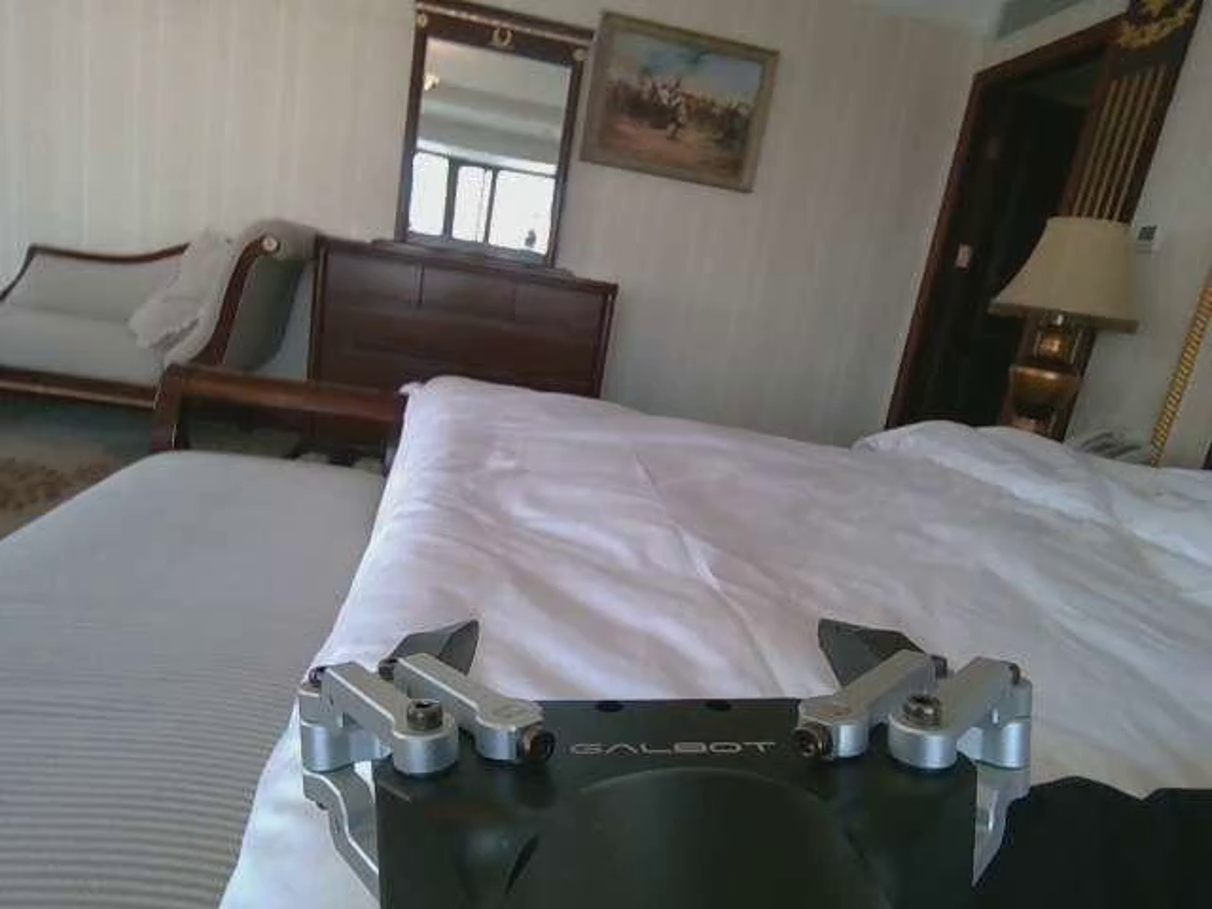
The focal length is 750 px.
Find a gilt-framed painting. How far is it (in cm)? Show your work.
Position in the image: (678, 99)
Endpoints: (590, 85), (765, 120)
Span in the image = √((765 − 590)² + (120 − 85)²) = 178 px
Actual span ≈ 79.6 cm
Distance from the camera = focal length × actual span ÷ span in the image = 750 × 79.6 ÷ 178 = 335.4 cm
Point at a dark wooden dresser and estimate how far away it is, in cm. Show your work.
Position in the image: (402, 313)
Endpoints: (313, 307), (606, 343)
Span in the image = √((606 − 313)² + (343 − 307)²) = 295 px
Actual span ≈ 113.3 cm
Distance from the camera = focal length × actual span ÷ span in the image = 750 × 113.3 ÷ 295 = 288.1 cm
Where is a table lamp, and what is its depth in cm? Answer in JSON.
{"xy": [1074, 283], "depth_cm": 227.2}
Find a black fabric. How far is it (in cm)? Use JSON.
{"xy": [1087, 847], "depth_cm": 38.3}
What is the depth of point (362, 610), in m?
0.573
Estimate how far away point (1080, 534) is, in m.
1.115
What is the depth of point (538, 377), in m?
3.023
